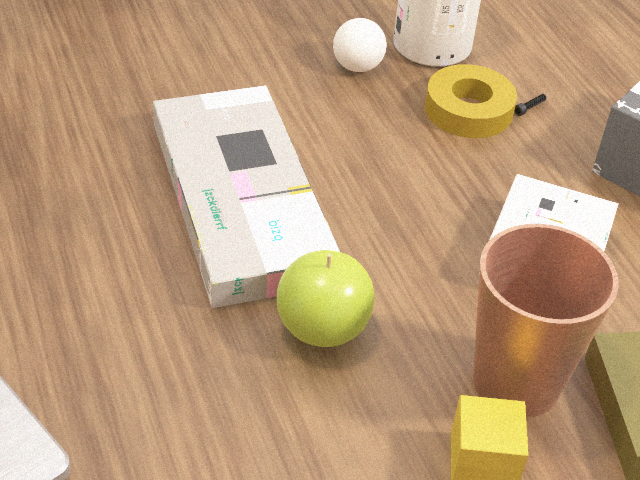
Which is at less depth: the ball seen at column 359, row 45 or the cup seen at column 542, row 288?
cup
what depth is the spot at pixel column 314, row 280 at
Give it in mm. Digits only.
660
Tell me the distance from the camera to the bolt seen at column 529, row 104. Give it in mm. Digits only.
874
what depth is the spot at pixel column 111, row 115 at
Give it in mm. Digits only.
844
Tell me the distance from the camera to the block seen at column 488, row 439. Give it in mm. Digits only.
606
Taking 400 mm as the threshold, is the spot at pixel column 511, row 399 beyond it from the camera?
Yep.
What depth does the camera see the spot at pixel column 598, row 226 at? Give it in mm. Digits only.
745
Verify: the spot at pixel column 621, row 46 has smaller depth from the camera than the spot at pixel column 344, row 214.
Nope.
